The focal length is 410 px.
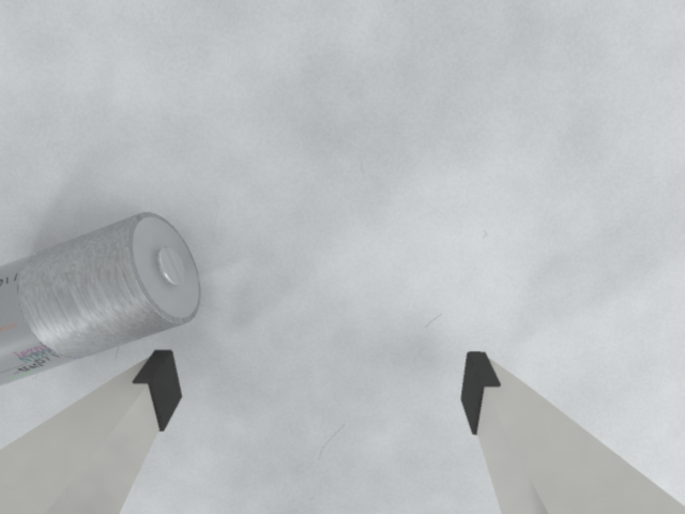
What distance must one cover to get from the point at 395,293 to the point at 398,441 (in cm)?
5.3

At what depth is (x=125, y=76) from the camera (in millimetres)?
123

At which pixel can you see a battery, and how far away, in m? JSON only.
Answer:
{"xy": [94, 295], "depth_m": 0.102}

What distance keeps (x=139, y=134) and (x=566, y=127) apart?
0.414 feet

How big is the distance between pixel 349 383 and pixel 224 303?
1.94 inches

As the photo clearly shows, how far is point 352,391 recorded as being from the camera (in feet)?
0.46

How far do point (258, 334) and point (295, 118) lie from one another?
0.07 m

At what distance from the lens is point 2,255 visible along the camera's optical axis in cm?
13.6

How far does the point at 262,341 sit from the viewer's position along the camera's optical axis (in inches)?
5.40

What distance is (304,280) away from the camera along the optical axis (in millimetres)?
132

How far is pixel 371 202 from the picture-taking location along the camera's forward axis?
0.13 meters

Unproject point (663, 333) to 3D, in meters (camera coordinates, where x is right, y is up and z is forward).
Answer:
(0.100, -0.024, 0.129)

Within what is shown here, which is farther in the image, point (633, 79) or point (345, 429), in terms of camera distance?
point (345, 429)

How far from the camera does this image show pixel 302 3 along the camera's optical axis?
0.12 m

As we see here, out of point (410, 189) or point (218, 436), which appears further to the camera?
point (218, 436)

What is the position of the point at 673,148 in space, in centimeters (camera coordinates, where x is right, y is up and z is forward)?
(9.5, 3.1, 11.8)

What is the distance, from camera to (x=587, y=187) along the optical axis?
0.12 m
